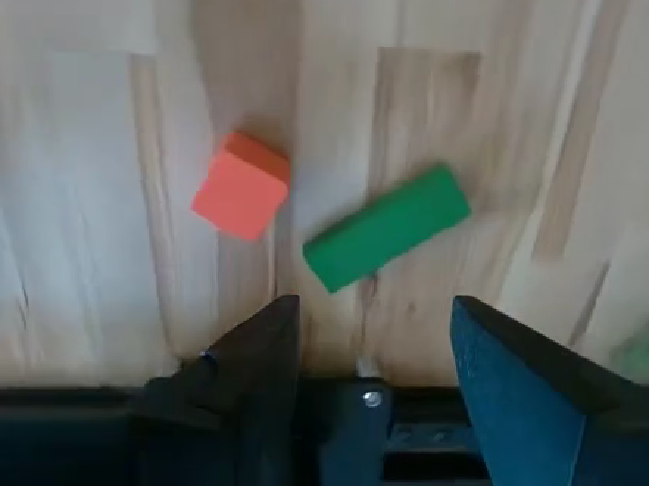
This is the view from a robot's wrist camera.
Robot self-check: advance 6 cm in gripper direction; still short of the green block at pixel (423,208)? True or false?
True
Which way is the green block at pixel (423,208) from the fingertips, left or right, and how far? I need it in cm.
2.6 to the right
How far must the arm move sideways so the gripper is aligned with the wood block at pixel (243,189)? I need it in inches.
1.9 to the left
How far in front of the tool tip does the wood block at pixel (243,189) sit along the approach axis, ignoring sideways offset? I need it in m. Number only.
0.082
